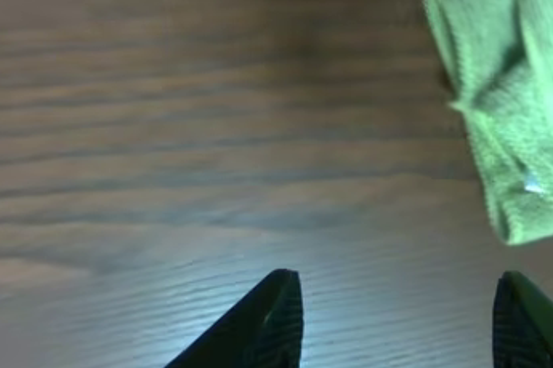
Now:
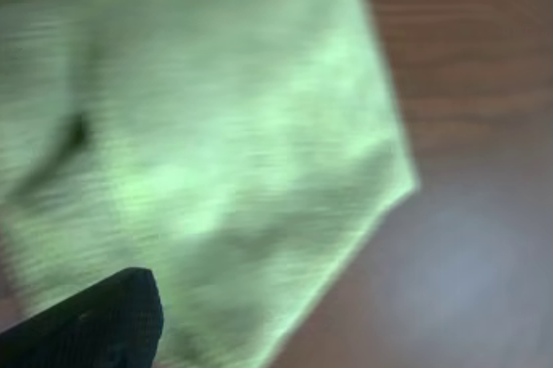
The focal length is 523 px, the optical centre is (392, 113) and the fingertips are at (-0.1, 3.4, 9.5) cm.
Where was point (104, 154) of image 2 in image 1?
[531, 69]
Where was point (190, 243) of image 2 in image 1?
out of view
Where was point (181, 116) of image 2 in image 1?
out of view
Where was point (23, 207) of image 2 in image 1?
[479, 106]
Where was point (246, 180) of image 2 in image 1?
out of view
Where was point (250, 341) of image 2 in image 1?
out of view
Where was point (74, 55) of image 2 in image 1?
out of view
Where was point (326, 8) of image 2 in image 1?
out of view
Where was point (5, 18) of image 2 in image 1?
out of view
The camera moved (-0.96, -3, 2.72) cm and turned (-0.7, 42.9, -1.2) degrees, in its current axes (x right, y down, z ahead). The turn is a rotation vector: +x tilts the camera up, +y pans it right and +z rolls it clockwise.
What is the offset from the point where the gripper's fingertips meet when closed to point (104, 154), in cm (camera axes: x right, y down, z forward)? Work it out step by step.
Same point in image 1: (531, 69)
Lens distortion: small
Without the rotation = (531, 69) rotated by (0.7, -42.9, 1.2) degrees = (115, 56)
Shift in y = 56 - 154 = -98 px
Pixels from centre = 56 - 113 = -57 px
Depth = (focal length * move down - pixels from centre * move ahead) / shift = (523 * (-3) - (-57) * 2.72) / (-98) = (-1569 - (-155.04)) / (-98) = -1413.96 / (-98) = 14.4 cm
Right of the camera = (x - centre x) * depth / focal length = (104 - 392) * 14.4 / 523 = -7.9 cm
Down from the camera = (y - centre y) * depth / focal length = (154 - 113) * 14.4 / 523 = 1.1 cm
Offset = (right, down, depth) - fingertips = (-7.9, 1.1, 14.4) - (-0.1, 3.4, 9.5) = (-7.8, -2.3, 4.9) cm
Between the fingers? no
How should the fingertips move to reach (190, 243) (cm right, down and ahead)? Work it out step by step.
Same point in image 1: out of view, so can't triangulate
Depth by eye ~ 16.1 cm
Right of the camera = (x - centre x) * depth / focal length = (190 - 392) * 16.1 / 523 = -6.2 cm
Down from the camera = (y - centre y) * depth / focal length = (243 - 113) * 16.1 / 523 = 4.0 cm
Offset = (right, down, depth) - fingertips = (-6.2, 4.0, 16.1) - (-0.1, 3.4, 9.5) = (-6.1, 0.6, 6.6) cm
Between the fingers? no
